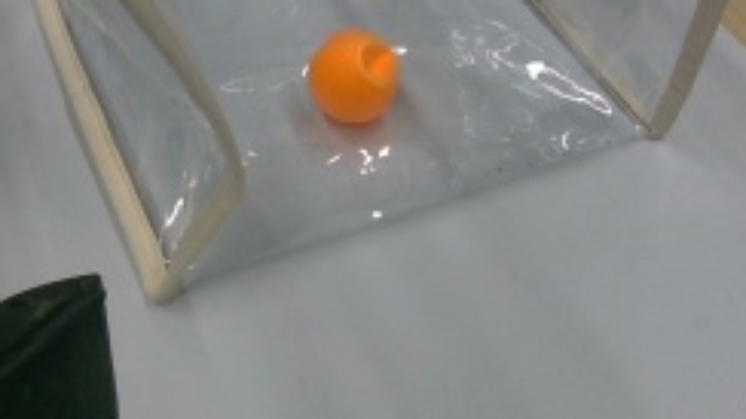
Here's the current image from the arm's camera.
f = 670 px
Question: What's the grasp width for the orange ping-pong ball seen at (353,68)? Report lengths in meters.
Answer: Around 0.039 meters across.

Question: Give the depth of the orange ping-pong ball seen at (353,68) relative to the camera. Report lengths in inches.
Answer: Somewhere near 11.2 inches.

